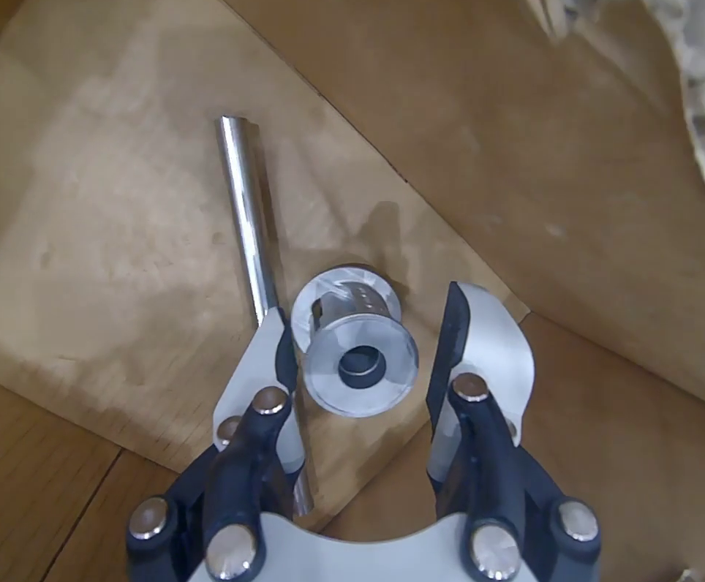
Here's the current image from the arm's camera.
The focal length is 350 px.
Input: Which has the larger distance to the camera, the spot at pixel 195,495 or the box floor located at 104,237?
Output: The box floor located at 104,237, it's more distant.
Input: Work out whether the metal flanged bushing located at 355,346 or the thin steel rod located at 243,210 is the more distant one.
Output: The thin steel rod is further away.
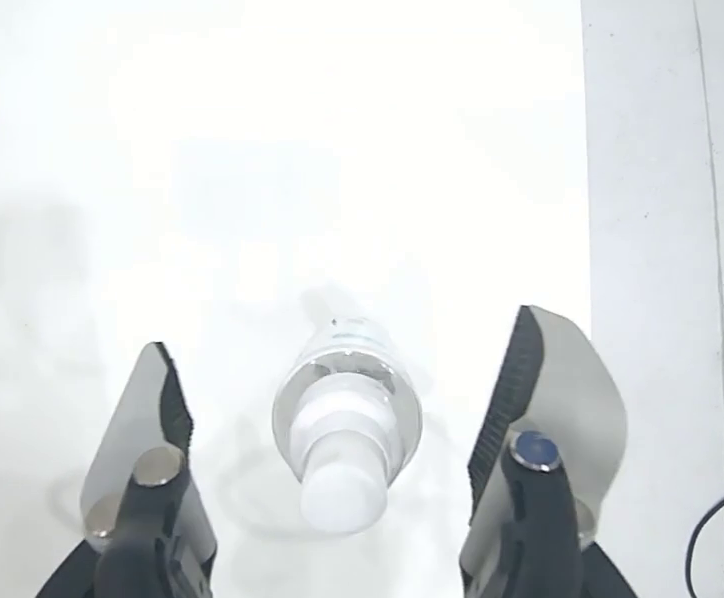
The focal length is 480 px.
Input: Which has the larger distance to the camera, the spot at pixel 587,443 or the spot at pixel 441,28?
Output: The spot at pixel 441,28, it's more distant.
Input: Work out whether the spot at pixel 705,359 or the spot at pixel 503,213 is the more distant one.
Output: The spot at pixel 705,359 is further away.
